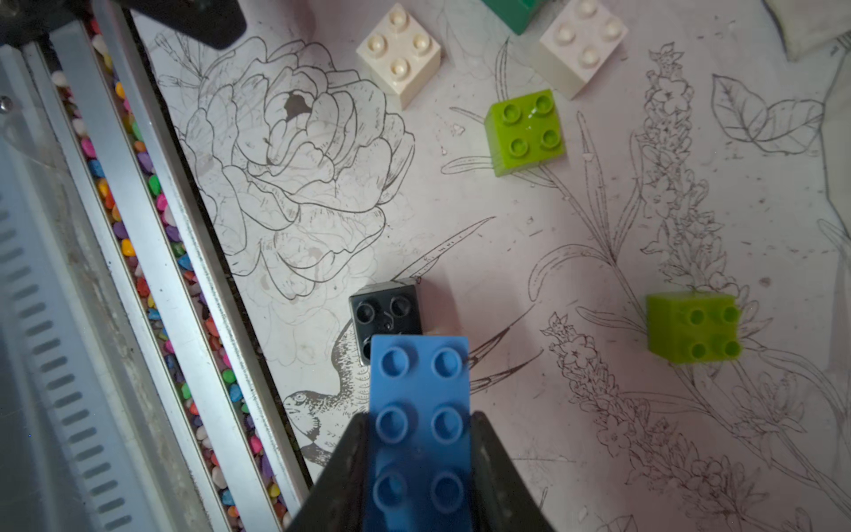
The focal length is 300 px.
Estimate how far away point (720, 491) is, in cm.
17.6
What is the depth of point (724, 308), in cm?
14.8
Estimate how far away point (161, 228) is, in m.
0.179
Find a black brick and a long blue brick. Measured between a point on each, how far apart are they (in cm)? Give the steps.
Black brick: pixel (386, 306), depth ≈ 13.8 cm
Long blue brick: pixel (419, 415), depth ≈ 8.9 cm
Offset in the image plane ≈ 2.8 cm
Depth offset = 13.8 - 8.9 = 4.9 cm
Straight-line distance = sqrt(offset in the image plane^2 + depth offset^2) = sqrt(2.8^2 + 4.9^2) = 5.6 cm
